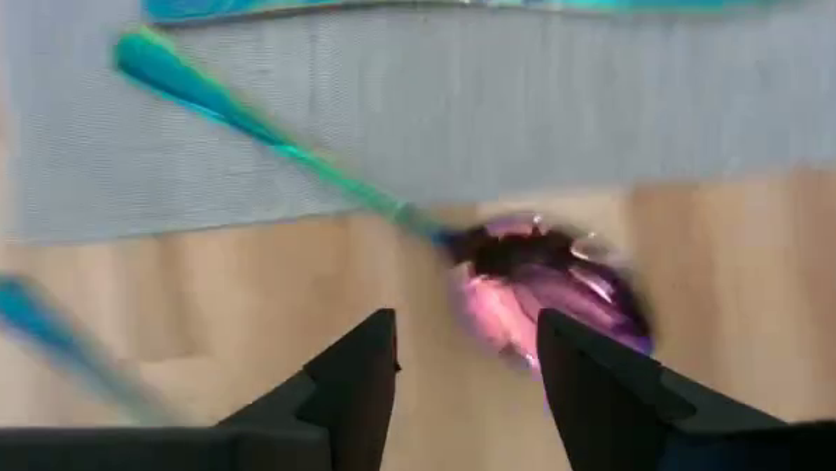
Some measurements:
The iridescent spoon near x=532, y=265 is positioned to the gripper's right.
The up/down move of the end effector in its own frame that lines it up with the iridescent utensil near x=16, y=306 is 1.0 inches down.
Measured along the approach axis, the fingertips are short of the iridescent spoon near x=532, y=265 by 1.7 inches.
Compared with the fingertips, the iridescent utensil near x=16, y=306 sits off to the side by 6.7 inches left.
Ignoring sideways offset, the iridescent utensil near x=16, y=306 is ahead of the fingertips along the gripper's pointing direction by 2.3 inches.
